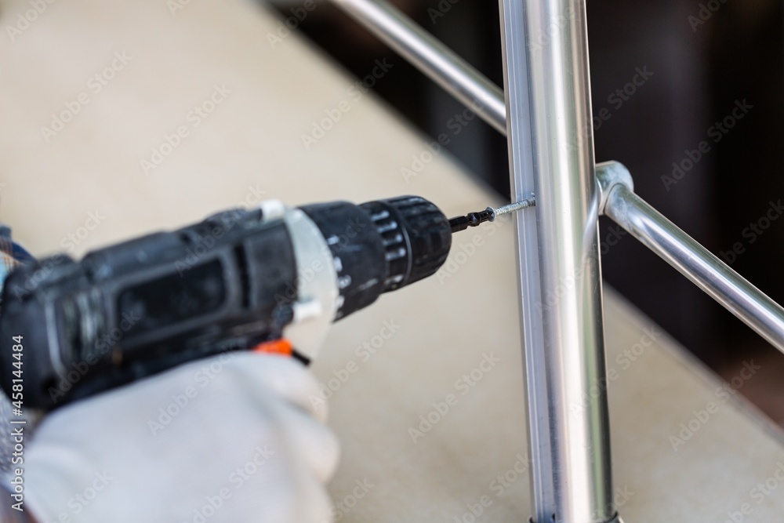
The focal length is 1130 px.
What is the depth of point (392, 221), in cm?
49.3
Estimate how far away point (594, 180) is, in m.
0.54
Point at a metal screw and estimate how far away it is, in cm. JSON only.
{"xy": [511, 207], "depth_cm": 54.0}
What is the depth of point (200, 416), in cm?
40.9
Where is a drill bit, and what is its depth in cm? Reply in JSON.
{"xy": [488, 214], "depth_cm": 55.2}
